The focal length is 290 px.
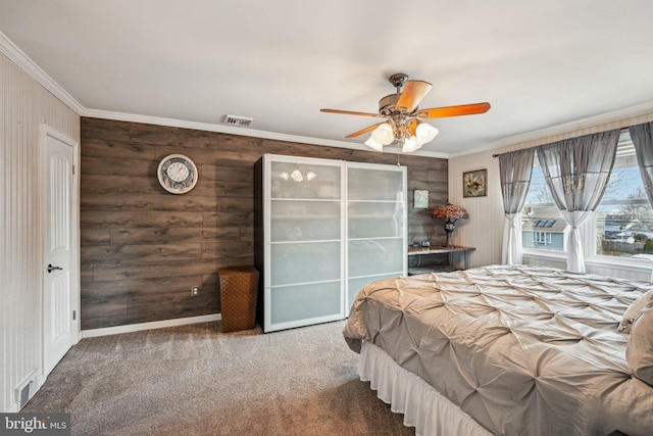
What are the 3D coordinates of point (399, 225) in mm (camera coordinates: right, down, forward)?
(1053, 103, 4234)

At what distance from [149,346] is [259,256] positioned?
143cm

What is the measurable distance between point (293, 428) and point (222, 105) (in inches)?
113

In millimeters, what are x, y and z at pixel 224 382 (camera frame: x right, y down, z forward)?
(-831, 1344, 2400)

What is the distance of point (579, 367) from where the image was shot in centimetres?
109

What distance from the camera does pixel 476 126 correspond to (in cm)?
364

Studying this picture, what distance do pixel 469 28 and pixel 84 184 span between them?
380cm

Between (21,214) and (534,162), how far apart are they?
532cm

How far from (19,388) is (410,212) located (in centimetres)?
484

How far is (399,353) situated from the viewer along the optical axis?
186 centimetres

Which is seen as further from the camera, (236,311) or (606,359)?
(236,311)

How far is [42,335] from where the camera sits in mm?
2340

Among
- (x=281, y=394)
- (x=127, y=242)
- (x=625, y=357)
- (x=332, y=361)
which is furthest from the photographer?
(x=127, y=242)

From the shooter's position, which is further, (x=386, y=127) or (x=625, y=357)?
(x=386, y=127)

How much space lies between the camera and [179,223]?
11.6ft

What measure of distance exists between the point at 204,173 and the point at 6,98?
5.93ft

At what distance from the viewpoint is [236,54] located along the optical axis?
2051mm

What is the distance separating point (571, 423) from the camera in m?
1.01

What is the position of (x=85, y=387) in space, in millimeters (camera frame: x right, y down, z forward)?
(-1907, 1338, 2318)

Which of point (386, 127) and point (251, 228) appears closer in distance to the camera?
point (386, 127)

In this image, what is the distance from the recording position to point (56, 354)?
265 cm

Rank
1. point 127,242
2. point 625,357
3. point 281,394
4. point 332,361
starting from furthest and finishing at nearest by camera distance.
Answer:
point 127,242 → point 332,361 → point 281,394 → point 625,357

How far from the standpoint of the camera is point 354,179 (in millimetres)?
3908
